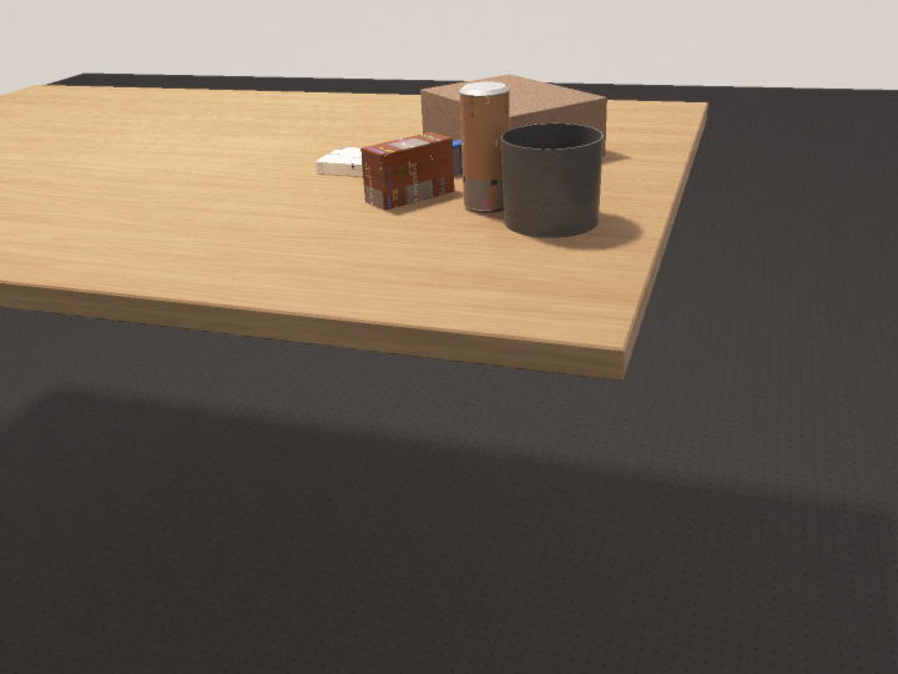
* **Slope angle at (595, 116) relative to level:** 90 deg
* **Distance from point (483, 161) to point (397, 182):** 10.9 centimeters
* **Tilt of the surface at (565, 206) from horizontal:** 88 deg
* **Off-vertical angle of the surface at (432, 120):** 0 deg
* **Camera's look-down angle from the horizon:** 27 deg
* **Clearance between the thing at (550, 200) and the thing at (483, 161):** 0.9 centimeters
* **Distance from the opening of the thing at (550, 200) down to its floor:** 8.5 centimeters
